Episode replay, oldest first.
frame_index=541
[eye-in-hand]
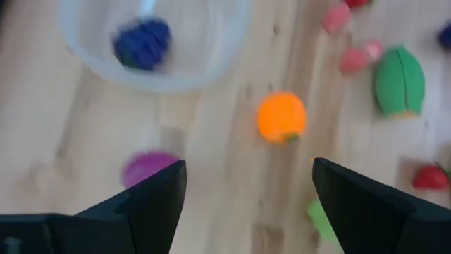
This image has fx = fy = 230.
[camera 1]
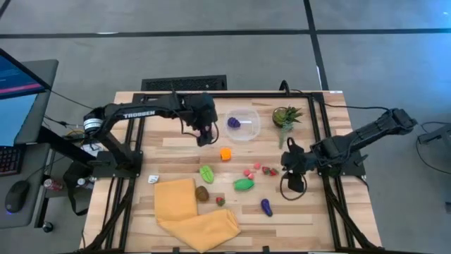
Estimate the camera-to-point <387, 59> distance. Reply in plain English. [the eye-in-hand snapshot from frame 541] Point <387, 59> lies at roughly 27.4 cm from the camera.
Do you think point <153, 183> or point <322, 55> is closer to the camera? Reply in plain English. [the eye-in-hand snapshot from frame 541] Point <153, 183> and point <322, 55> differ in depth, and the closer of them is point <153, 183>.
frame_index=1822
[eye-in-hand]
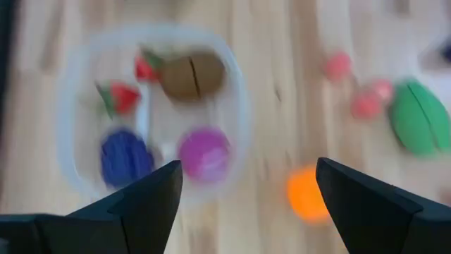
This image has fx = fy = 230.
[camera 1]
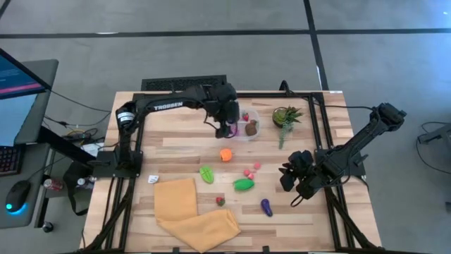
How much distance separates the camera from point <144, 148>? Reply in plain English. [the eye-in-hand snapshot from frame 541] The range from the camera to point <144, 148> is 25.1 cm.
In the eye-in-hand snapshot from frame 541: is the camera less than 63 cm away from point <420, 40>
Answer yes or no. yes
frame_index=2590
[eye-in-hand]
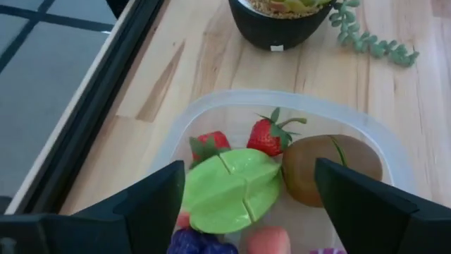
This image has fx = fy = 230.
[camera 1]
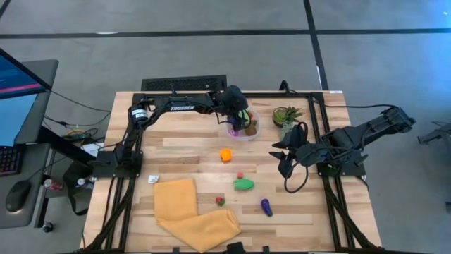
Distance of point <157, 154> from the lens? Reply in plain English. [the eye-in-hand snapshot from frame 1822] The estimated depth of point <157, 154> from the camera is 24.5 cm.
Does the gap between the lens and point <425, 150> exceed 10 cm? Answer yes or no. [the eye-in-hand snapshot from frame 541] yes
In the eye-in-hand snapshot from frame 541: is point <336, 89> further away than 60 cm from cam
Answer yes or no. no
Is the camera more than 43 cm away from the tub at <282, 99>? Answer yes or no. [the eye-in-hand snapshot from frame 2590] no
